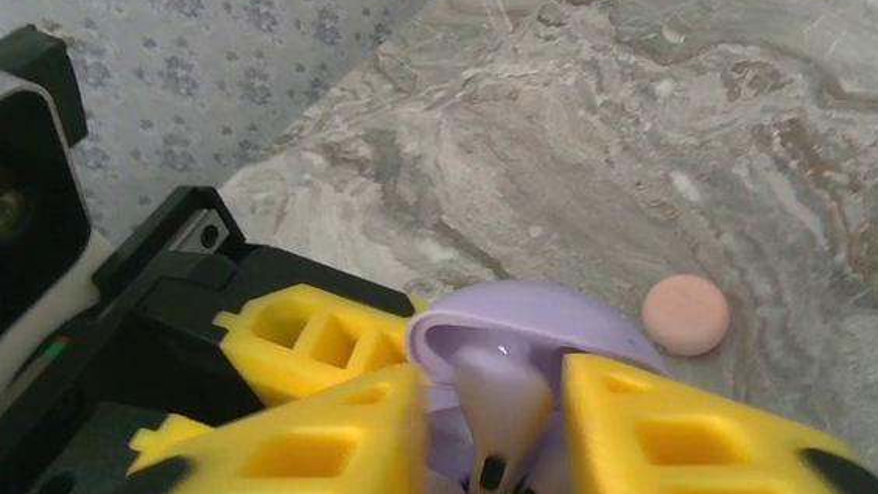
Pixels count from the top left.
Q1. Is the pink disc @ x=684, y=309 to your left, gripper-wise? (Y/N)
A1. N.

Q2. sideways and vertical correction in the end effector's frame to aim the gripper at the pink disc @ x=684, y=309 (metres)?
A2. 0.115 metres to the right, then 0.160 metres down.

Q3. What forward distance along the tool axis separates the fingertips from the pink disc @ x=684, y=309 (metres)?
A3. Approximately 0.214 metres.

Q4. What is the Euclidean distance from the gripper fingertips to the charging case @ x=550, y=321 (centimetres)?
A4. Approximately 1.4 centimetres.

